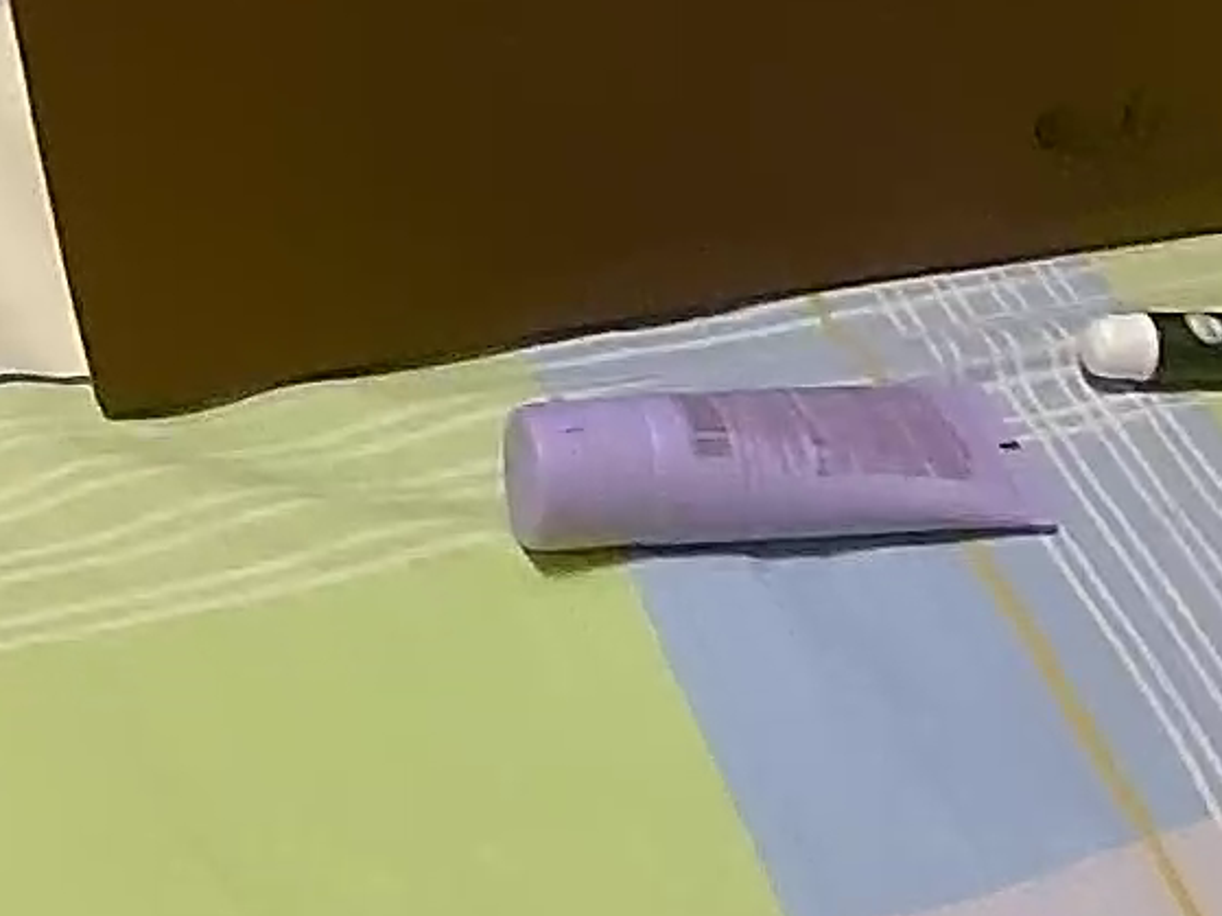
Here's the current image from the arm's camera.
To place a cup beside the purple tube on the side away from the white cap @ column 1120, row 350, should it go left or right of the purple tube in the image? left
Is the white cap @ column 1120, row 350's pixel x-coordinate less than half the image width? no
